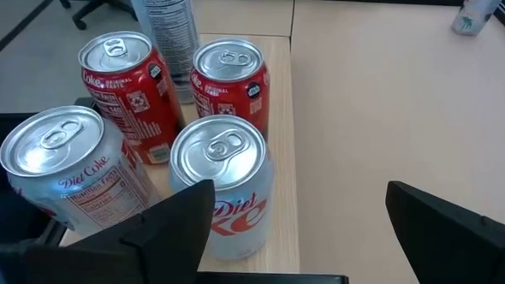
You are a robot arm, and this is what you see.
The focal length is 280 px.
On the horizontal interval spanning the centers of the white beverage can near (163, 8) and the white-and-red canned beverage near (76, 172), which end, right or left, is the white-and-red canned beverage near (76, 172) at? Left
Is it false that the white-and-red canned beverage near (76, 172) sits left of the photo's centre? No
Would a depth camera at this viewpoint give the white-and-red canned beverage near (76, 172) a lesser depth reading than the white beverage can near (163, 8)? Yes
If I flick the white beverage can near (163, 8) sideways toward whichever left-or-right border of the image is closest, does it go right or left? Left
